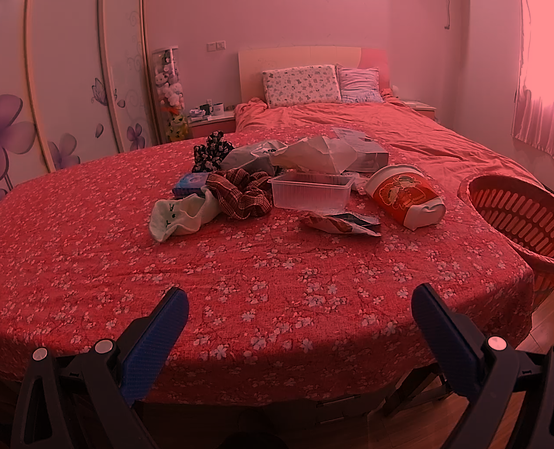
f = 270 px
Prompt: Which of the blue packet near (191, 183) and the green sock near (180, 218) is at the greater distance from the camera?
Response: the blue packet

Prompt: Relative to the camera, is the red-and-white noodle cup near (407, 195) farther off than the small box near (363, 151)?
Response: no

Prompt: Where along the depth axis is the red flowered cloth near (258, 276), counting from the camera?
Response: roughly 9.5 in

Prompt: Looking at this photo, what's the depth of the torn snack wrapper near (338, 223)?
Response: roughly 10.5 in

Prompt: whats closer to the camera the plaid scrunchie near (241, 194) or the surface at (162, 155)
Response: the plaid scrunchie near (241, 194)

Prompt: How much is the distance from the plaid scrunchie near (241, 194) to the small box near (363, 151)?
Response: roughly 8.0 in

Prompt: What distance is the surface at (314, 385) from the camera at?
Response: roughly 8.1 in

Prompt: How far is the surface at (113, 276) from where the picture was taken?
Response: roughly 9.8 in

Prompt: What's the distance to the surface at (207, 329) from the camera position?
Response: roughly 7.7 in

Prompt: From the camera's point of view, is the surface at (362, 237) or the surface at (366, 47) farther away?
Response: the surface at (366, 47)

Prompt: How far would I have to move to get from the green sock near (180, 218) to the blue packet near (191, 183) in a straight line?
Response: roughly 3.5 in

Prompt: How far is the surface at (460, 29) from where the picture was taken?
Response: roughly 78.2 in

